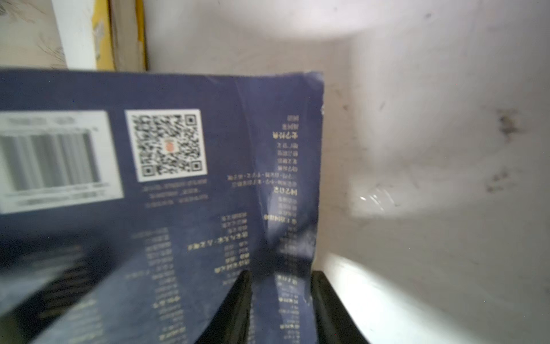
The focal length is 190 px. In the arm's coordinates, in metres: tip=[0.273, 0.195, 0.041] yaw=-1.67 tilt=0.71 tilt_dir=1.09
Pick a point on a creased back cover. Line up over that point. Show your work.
Creased back cover: pixel (178, 223)
Going straight down, the gripper lands at: (292, 264)
Offset right in the picture ≈ -0.033 m
Offset up in the picture ≈ 0.030 m
Picture right, in the arm's axes = (cos(yaw), sin(yaw)) = (cos(-1.67), sin(-1.67)) = (-0.099, -0.995)
Picture up, in the arm's axes = (-sin(yaw), cos(yaw)) = (0.995, -0.099)
Move = offset right × picture right + offset up × picture up = -0.033 × (-0.099, -0.995) + 0.030 × (0.995, -0.099) = (0.033, 0.030) m
New position = tip + move = (0.273, 0.195) + (0.033, 0.030) = (0.306, 0.225) m
Length of the move = √(0.033² + 0.030²) = 0.045 m
Lined up already (within 0.02 m)? 0.045 ≥ 0.02, so no
